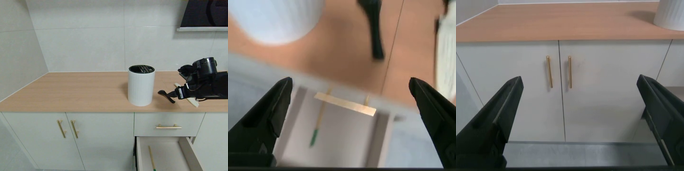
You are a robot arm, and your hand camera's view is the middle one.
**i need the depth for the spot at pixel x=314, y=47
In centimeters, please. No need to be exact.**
Around 27 centimeters

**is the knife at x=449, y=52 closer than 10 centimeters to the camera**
No

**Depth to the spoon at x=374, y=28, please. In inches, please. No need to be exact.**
Around 11 inches

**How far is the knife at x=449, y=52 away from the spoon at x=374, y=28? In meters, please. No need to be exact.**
Around 0.15 meters

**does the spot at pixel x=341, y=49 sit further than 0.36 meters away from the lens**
No

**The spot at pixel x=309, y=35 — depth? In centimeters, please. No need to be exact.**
Around 28 centimeters

